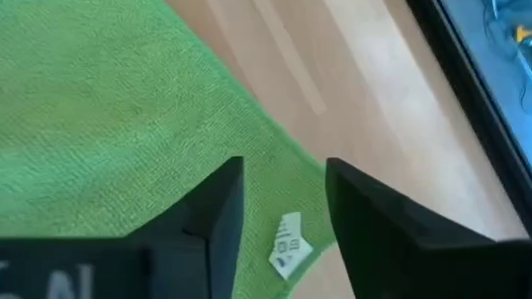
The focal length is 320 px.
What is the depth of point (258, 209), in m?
0.169
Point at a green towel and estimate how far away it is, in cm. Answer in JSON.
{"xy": [73, 131], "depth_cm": 13.8}
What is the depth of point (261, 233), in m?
0.167
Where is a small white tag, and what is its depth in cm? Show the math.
Pixel: (288, 242)
Opposite edges: (276, 232), (306, 259)
Size in pixels = sqrt((306 - 276)**2 + (259 - 232)**2) = 40 px
Actual size ~ 2.3 cm
Depth = focal length * actual size / size in pixels = 320 * 2.3 / 40 = 18.4 cm
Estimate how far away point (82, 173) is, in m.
0.135
